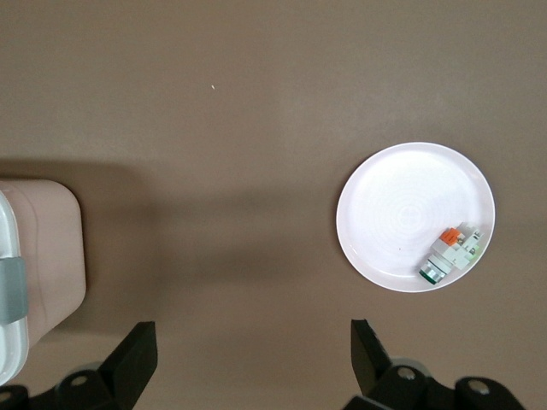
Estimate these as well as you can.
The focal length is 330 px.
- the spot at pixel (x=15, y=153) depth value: 47cm
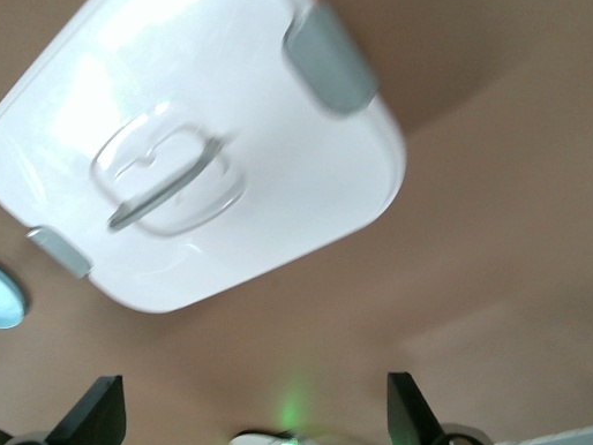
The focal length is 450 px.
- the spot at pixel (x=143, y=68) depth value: 30cm
